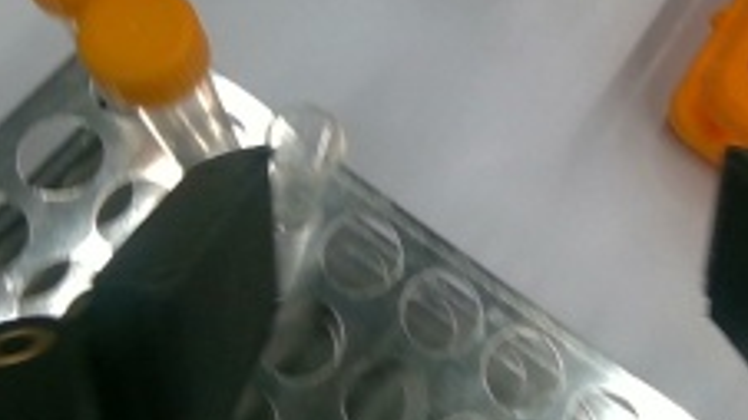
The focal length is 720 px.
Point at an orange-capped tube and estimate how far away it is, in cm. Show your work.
Position in the image: (143, 54)
Opposite edges: (106, 94), (207, 53)
Apparent size = √((207 − 106)² + (94 − 53)²) = 109 px
Physical size ≈ 1.9 cm
Depth = focal length × physical size / apparent size = 720 × 1.9 / 109 = 12.6 cm
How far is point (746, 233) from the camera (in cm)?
9.3
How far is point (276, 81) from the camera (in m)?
0.260
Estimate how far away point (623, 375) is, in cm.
17.2
